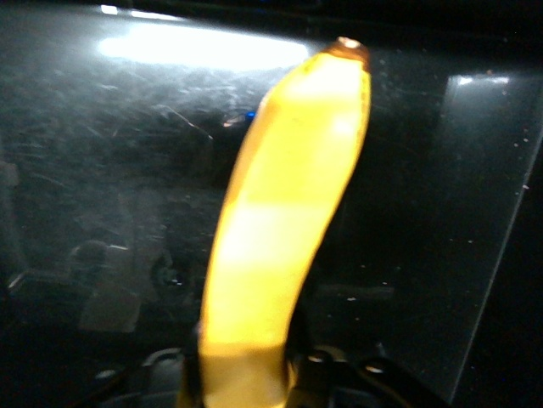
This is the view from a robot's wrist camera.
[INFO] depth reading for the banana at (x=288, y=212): 0.099 m.
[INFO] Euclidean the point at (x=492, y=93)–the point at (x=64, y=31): 0.156 m.
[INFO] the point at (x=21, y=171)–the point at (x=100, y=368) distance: 0.082 m.
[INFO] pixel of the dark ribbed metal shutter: Not visible.
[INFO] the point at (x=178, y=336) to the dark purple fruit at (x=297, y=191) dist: Can't see any dark purple fruit.
